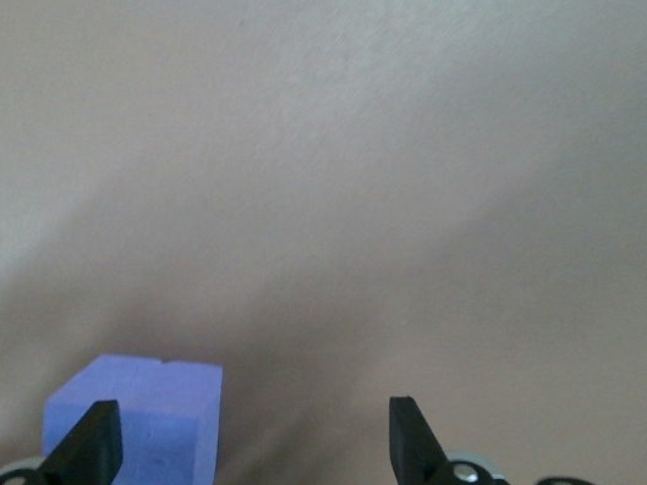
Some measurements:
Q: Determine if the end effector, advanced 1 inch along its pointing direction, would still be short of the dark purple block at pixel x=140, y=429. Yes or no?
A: no
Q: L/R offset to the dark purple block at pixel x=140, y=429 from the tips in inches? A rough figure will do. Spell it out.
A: left two inches
